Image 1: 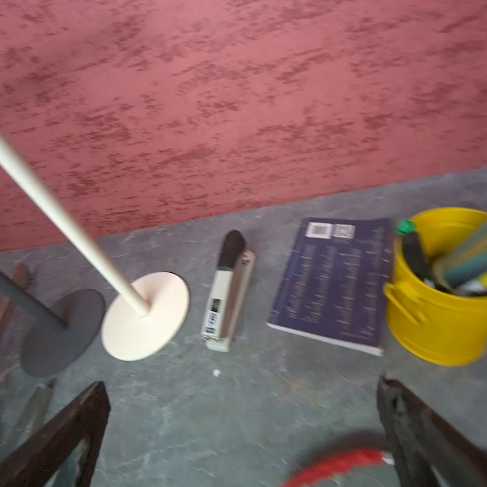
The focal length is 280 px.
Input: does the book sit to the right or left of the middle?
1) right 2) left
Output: 1
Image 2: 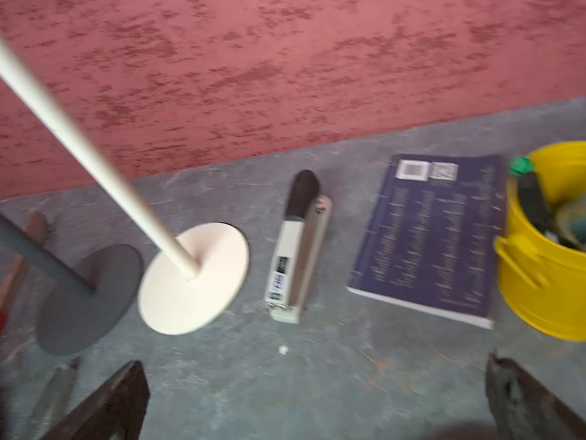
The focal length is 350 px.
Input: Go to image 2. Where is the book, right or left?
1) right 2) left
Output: 1
